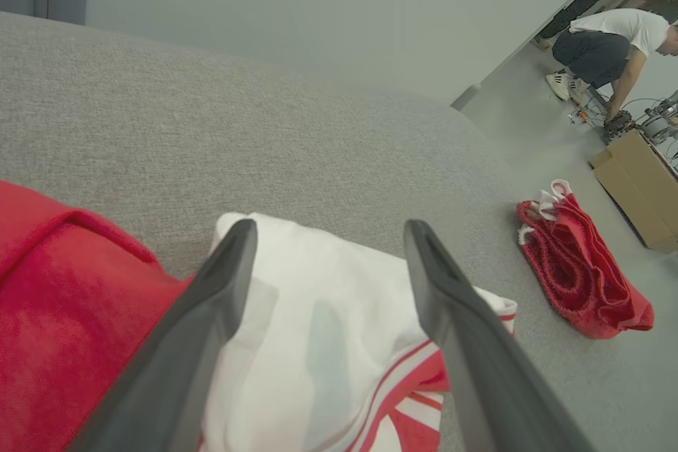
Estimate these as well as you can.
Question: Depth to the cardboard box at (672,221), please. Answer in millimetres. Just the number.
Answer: 2006

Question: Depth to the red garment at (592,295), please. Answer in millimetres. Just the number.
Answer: 311

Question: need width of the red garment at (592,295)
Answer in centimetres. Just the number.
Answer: 6.3

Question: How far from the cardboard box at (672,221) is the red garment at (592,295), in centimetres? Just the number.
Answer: 243.5

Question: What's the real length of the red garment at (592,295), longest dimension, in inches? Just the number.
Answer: 5.3

